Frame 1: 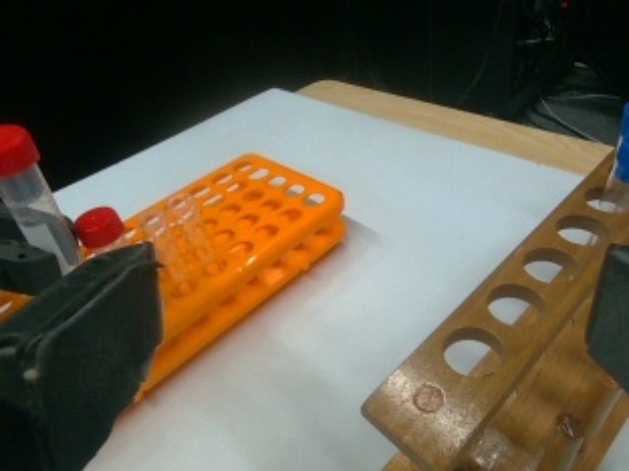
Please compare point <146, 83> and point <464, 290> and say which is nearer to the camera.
point <464, 290>

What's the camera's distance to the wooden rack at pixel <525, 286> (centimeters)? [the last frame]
18 centimetres

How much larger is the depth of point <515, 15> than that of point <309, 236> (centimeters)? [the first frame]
102 centimetres

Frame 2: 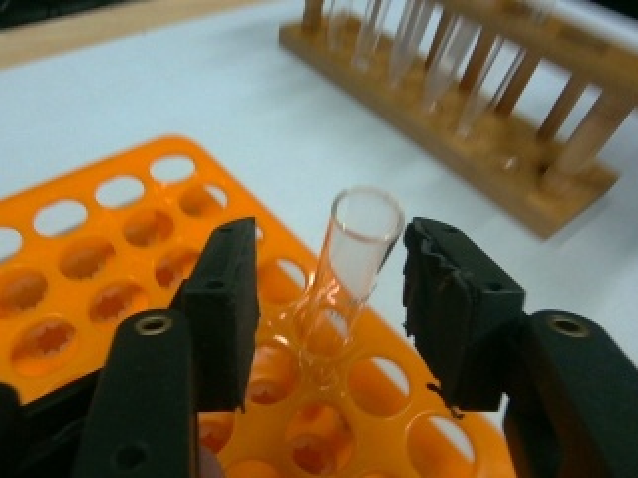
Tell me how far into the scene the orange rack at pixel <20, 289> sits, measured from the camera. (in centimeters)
13 centimetres

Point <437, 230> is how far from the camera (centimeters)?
10 centimetres

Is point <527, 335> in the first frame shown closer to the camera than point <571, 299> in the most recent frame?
yes

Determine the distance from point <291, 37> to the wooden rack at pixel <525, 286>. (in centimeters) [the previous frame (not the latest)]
148 centimetres

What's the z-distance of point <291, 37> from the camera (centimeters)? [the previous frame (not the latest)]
148 centimetres

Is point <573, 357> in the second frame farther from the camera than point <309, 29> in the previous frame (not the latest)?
no

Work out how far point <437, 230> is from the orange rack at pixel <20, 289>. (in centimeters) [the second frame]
13 centimetres

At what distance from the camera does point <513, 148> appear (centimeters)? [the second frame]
26 centimetres

